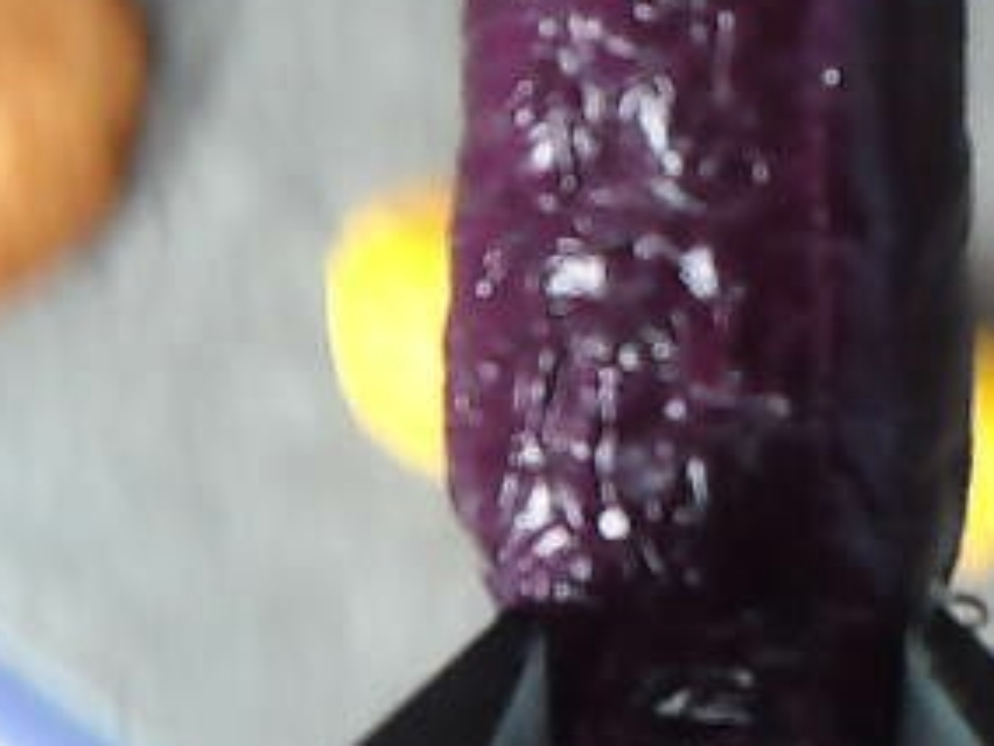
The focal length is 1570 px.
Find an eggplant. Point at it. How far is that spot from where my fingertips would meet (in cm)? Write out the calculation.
Where the fingertips would meet: pixel (734, 643), depth ≈ 13.4 cm
Eggplant: pixel (712, 299), depth ≈ 11.3 cm
Ahead = object depth - fingertip depth = 11.3 - 13.4 = -2.1 cm
Right of the fingertips ≈ -0.2 cm
Down from the fingertips ≈ -2.9 cm
Total distance = √(ahead² + right² + down²) = √((-2.1)² + (-0.2)² + (-2.9)²) = 3.6 cm
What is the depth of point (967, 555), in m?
0.24
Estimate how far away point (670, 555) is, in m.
0.12
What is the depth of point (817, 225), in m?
0.11
